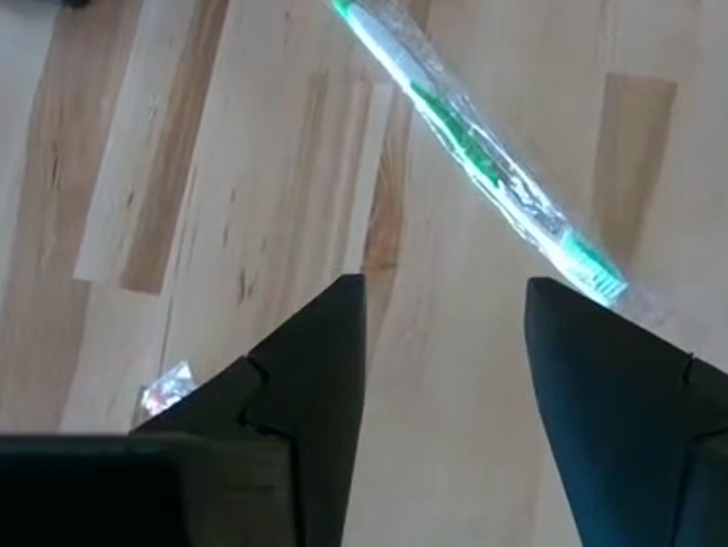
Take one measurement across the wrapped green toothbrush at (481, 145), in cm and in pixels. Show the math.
Actual size ≈ 2.3 cm
Opposite edges: (458, 165), (497, 133)
Size in pixels = √((497 − 458)² + (165 − 133)²) = 50 px
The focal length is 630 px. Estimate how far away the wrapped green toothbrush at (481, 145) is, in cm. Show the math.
Depth = focal length × actual size ÷ size in pixels = 630 × 2.3 ÷ 50 = 29.0 cm
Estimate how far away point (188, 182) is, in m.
0.29
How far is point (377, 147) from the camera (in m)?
0.29
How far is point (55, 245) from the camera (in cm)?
29.4
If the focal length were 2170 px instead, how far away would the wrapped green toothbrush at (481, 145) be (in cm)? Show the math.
Depth = focal length × actual size ÷ size in pixels = 2170 × 2.3 ÷ 50 = 99.8 cm
